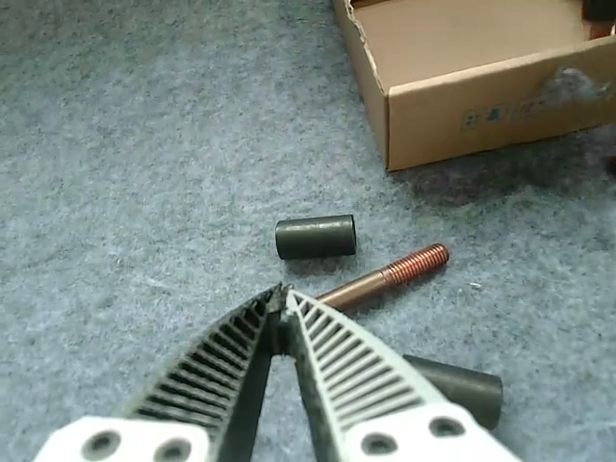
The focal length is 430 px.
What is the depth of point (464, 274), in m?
0.18
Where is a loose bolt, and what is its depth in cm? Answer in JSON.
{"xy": [386, 276], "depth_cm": 18.0}
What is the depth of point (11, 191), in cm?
25.4
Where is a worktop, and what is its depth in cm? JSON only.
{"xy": [145, 143], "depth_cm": 25.3}
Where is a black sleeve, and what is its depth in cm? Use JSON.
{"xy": [316, 238], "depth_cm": 18.7}
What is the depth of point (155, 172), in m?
0.24
